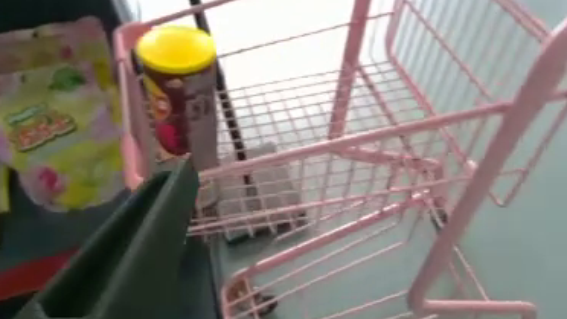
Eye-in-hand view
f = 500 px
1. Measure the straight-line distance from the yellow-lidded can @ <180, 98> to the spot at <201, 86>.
0.9 in
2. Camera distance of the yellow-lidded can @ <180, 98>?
18.6 in
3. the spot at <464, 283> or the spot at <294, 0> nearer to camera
The spot at <464, 283>
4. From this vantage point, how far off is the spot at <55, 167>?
28.0 in
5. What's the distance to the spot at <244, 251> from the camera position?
50.5 in
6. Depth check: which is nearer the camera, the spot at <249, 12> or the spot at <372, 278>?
The spot at <372, 278>
